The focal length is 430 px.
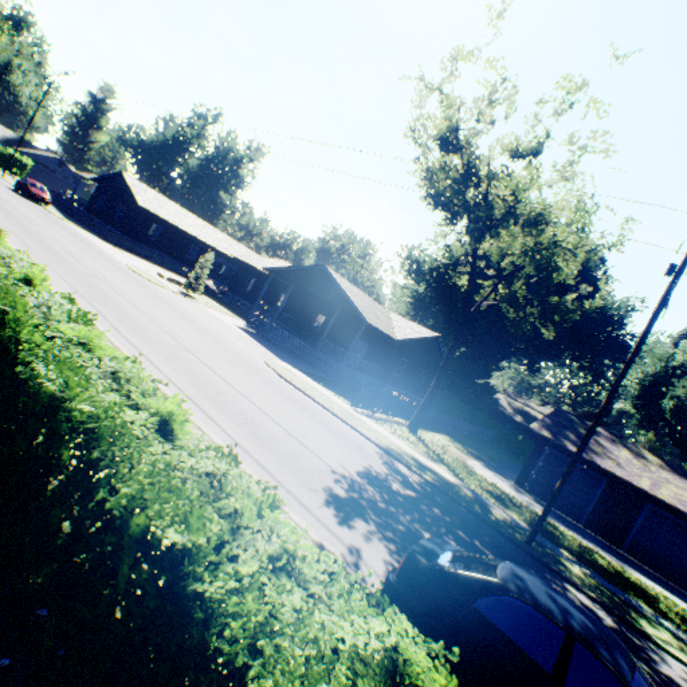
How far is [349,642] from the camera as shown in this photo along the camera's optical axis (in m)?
2.64

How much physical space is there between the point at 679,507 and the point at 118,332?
26.1m

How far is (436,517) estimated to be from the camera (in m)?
12.0

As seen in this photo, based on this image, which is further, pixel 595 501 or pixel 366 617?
pixel 595 501

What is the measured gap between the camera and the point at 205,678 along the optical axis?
262cm

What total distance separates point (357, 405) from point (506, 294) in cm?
1037

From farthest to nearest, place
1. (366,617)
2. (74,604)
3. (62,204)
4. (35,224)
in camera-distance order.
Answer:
(62,204) > (35,224) > (74,604) > (366,617)

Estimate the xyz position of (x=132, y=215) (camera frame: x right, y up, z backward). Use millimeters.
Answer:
(-20977, 12723, -43178)

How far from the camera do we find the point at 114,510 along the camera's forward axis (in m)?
3.26

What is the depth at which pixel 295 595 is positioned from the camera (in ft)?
9.90

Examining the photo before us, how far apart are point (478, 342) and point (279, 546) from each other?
52302 millimetres

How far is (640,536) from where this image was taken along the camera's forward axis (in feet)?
73.3

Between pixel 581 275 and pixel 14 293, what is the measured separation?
169 feet

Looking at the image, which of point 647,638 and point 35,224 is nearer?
point 647,638

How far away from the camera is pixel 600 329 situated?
161 feet

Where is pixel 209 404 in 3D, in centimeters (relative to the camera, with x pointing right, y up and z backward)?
(-348, -161, -1133)

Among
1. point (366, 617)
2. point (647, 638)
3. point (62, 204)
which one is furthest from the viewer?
point (62, 204)

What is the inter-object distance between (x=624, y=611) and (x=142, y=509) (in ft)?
48.1

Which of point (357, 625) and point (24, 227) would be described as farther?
point (24, 227)

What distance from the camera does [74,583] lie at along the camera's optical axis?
136 inches

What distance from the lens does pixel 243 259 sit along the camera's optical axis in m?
42.6

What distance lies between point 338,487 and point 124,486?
750 centimetres

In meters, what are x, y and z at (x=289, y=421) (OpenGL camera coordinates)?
(-1.70, -2.48, -13.56)
